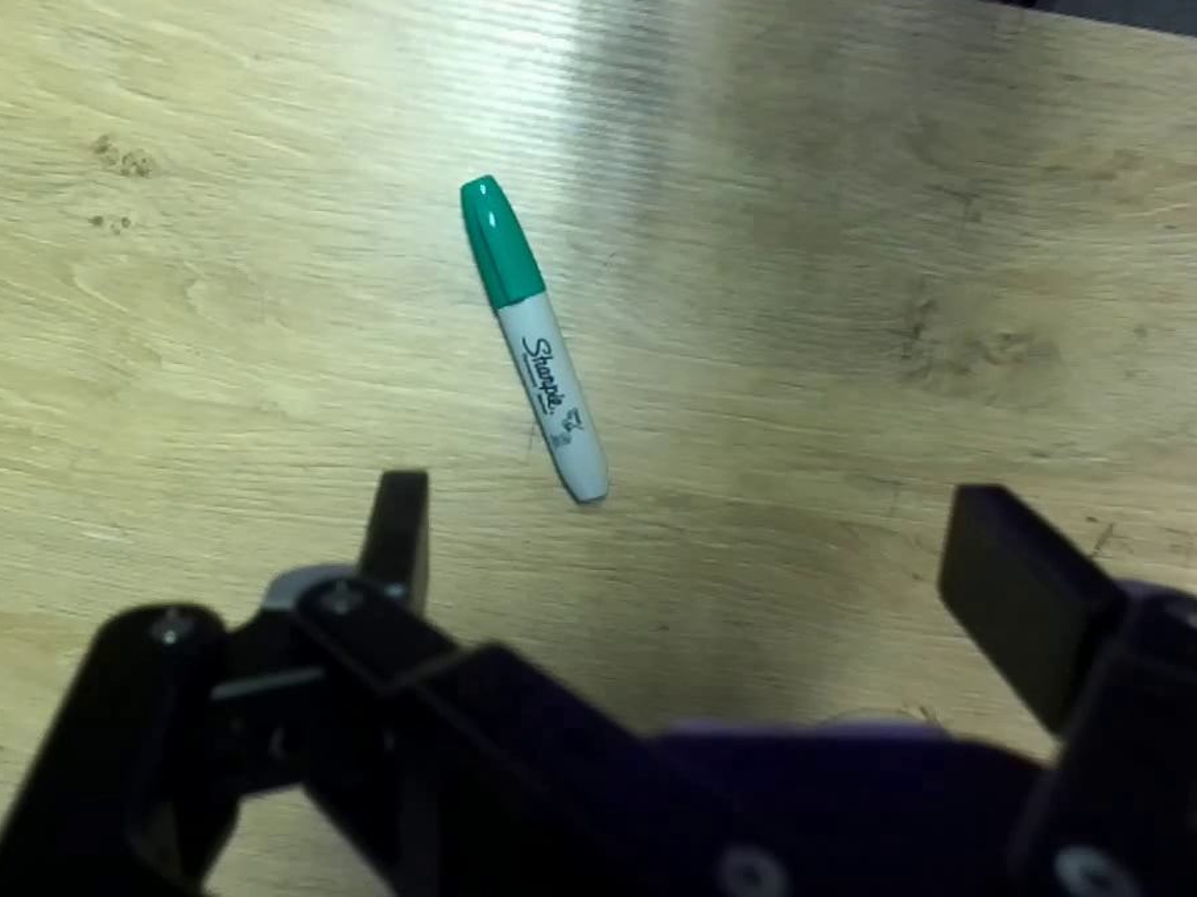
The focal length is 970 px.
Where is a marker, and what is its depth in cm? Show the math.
Location: (539, 338)
Edge pixels: (475, 178), (593, 503)
Apparent size = √((593 - 475)² + (503 - 178)²) = 346 px
Physical size ≈ 14.1 cm
Depth = focal length × physical size / apparent size = 970 × 14.1 / 346 = 39.5 cm
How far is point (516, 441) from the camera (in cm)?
41.5
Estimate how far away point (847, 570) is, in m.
0.42
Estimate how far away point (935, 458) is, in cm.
40.6
